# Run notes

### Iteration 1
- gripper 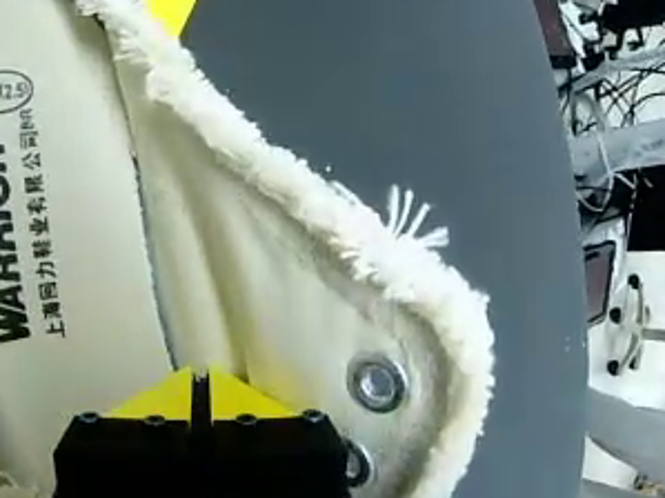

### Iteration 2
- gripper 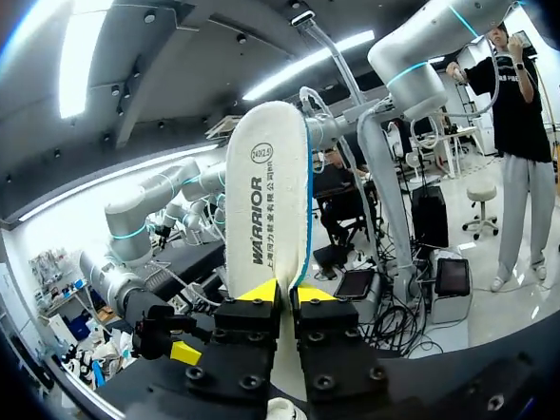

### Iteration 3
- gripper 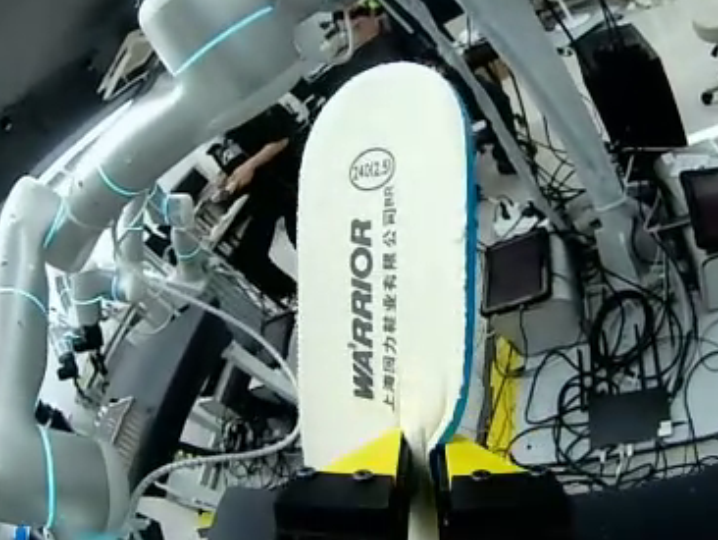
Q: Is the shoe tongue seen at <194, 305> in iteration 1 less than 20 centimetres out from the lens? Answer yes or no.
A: Yes.
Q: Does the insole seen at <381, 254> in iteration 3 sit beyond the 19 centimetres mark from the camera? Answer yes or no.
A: No.
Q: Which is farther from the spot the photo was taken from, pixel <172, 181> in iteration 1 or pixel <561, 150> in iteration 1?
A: Pixel <561, 150> in iteration 1 is the farther one.
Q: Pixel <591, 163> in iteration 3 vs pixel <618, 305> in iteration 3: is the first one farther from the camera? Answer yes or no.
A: No.
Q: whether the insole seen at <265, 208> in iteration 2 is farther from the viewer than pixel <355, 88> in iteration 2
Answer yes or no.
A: No.
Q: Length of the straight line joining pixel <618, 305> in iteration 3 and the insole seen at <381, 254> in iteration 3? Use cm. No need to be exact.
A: About 110 centimetres, straight-line.
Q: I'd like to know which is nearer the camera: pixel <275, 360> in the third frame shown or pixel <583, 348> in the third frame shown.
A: Going with pixel <583, 348> in the third frame shown.
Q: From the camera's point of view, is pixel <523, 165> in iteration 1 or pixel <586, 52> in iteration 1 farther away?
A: Pixel <586, 52> in iteration 1 is the farther one.
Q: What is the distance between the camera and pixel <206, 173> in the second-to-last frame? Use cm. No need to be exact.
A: It's roughly 59 centimetres from the lens.
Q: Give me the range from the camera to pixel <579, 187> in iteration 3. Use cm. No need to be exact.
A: Roughly 108 centimetres.
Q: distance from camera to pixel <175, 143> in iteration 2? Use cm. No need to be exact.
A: Somewhere near 441 centimetres.
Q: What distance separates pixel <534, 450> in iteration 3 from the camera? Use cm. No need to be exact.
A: 92 centimetres or so.
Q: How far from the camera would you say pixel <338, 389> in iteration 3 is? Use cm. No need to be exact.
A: Maybe 13 centimetres.
